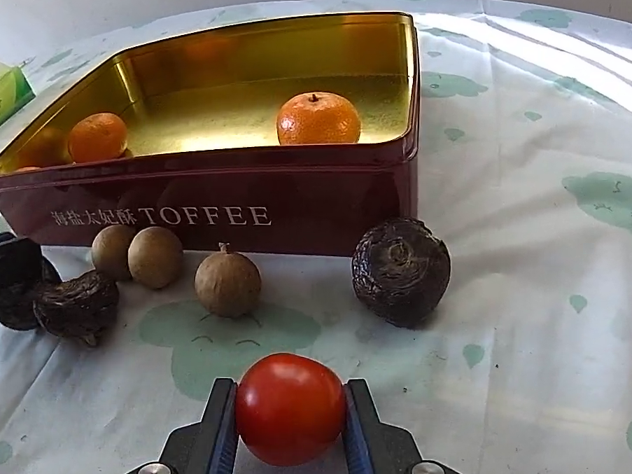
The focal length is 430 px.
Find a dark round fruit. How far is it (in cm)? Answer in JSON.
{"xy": [398, 265], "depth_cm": 13.9}
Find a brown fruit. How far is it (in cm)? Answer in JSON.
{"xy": [227, 281], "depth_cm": 14.8}
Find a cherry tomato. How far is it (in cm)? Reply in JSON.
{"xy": [290, 407], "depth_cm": 10.4}
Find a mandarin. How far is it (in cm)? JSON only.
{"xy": [317, 117], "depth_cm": 19.4}
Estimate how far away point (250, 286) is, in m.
0.15
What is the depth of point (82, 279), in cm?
16.0
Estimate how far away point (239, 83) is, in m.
0.30
